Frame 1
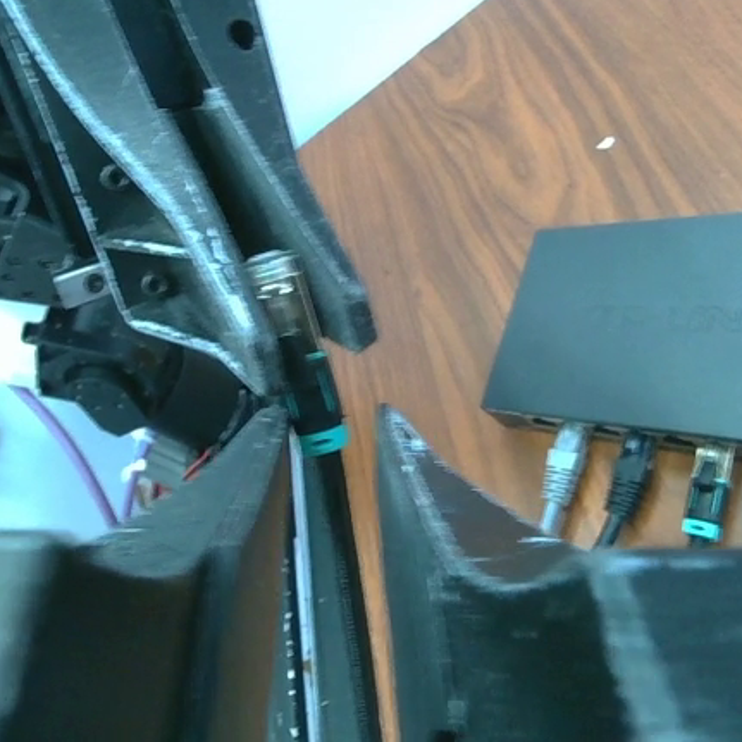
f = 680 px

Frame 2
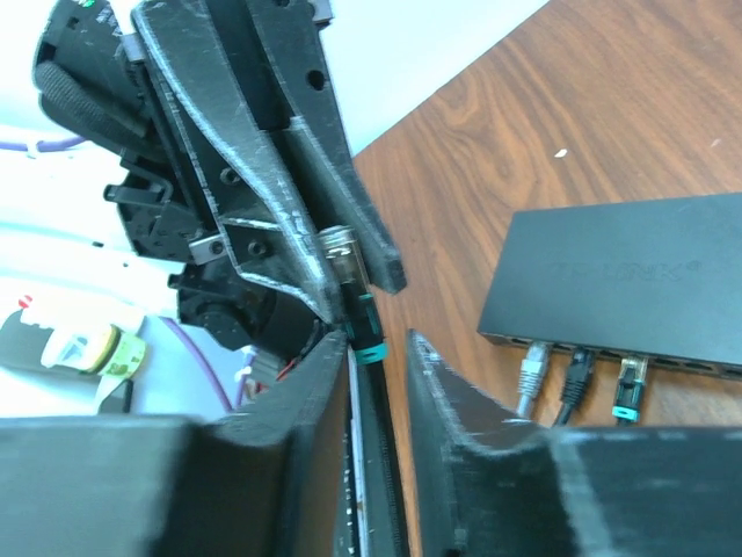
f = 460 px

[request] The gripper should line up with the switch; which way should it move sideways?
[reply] Right.
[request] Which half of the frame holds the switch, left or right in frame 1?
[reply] Right.
